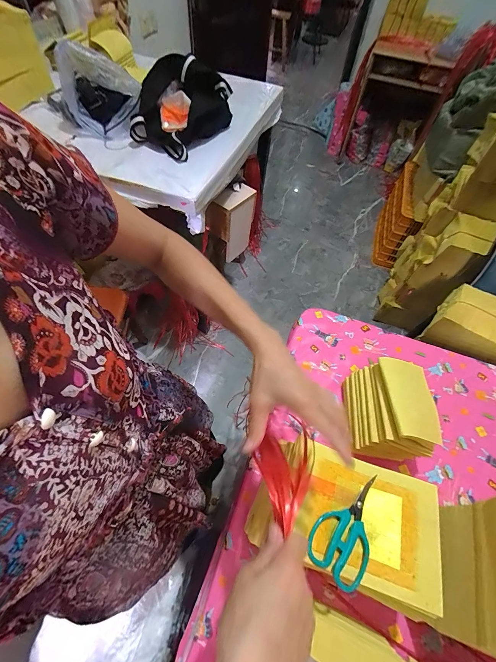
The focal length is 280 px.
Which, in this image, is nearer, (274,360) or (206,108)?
(274,360)

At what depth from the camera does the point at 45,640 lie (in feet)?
1.851

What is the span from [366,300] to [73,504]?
1.770 metres

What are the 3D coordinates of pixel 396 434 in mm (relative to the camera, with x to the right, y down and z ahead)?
(255, 177, 488)

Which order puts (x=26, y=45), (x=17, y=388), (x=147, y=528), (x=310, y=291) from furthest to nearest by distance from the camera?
1. (x=310, y=291)
2. (x=26, y=45)
3. (x=147, y=528)
4. (x=17, y=388)

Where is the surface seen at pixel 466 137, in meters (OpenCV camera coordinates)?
(0.952, -0.844, 1.239)

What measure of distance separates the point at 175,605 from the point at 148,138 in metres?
1.334

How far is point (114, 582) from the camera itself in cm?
35.0

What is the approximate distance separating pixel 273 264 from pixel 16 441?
1865 millimetres

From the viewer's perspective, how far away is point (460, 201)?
118.4 centimetres

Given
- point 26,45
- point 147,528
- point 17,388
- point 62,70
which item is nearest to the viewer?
point 17,388

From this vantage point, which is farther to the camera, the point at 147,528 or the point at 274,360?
the point at 147,528

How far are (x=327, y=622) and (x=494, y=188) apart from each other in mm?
1440

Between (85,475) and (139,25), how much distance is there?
241.7cm

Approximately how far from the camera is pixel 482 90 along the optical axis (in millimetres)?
1106

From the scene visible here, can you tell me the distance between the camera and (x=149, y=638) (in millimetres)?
578

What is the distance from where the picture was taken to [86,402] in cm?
21.0

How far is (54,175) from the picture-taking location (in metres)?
0.229

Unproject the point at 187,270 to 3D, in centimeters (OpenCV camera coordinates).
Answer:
(-8.1, -8.1, 38.1)

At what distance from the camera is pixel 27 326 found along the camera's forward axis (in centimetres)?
17.8

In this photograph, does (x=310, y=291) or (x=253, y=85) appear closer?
(x=253, y=85)

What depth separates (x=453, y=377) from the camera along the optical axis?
68.0 centimetres

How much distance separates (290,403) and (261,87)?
1.576 m
